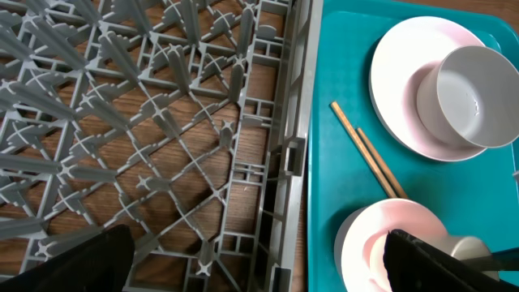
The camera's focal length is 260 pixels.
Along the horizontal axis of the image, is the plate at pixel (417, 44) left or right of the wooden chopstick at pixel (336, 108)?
Right
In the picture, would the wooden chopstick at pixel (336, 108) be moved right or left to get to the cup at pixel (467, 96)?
Right
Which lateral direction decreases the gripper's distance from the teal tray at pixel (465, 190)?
Right
